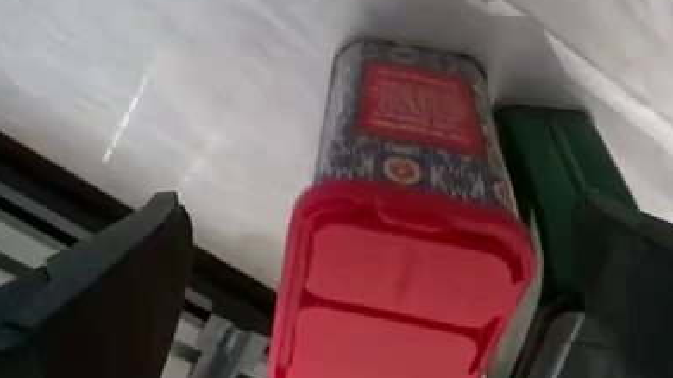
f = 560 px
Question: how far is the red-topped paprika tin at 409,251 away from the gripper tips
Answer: 0.9 centimeters

